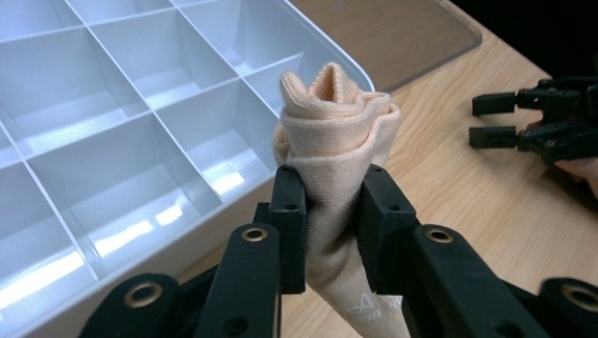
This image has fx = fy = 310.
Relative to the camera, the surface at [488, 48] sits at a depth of 0.442 metres.
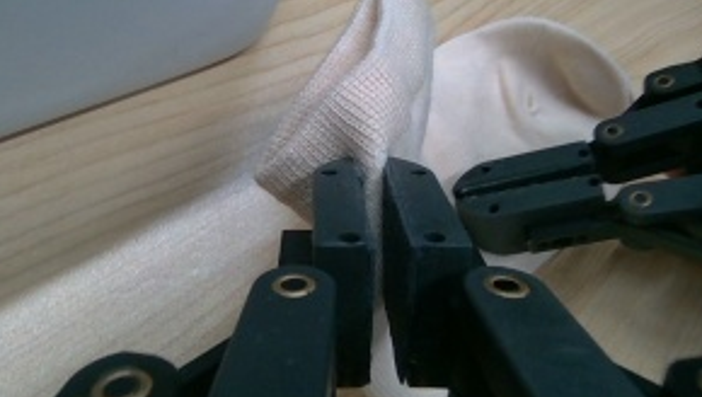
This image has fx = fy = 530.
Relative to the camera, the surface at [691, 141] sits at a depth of 0.148 metres.
